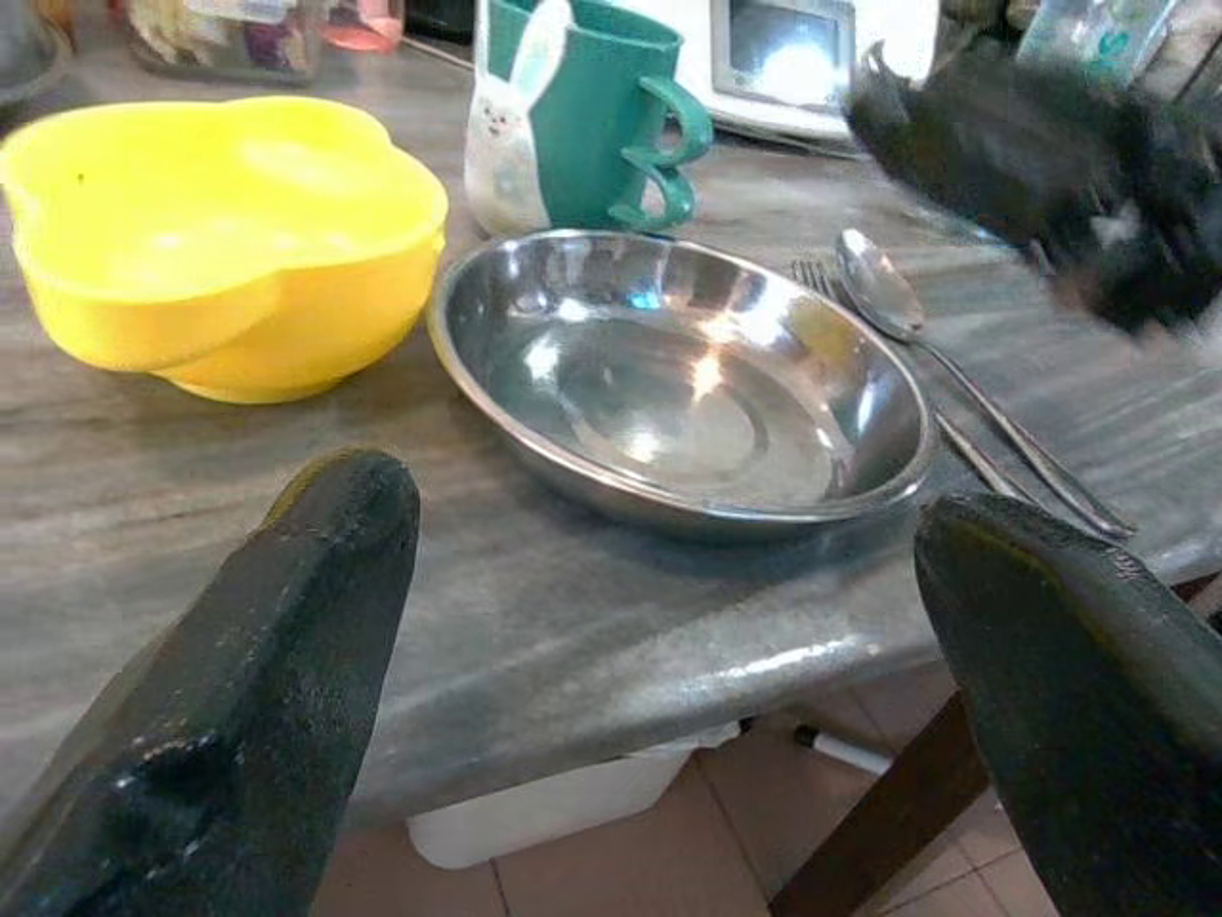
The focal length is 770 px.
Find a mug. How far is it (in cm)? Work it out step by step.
Pixel: (575, 96)
Opposite edges: (470, 116), (707, 116)
Apparent size = 707 - 470 = 237 px
Real size ≈ 9.4 cm
Distance = focal length * real size / apparent size = 770 * 9.4 / 237 = 30.5 cm
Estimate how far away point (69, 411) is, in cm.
20.4
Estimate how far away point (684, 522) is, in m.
0.195
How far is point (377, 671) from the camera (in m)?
0.087
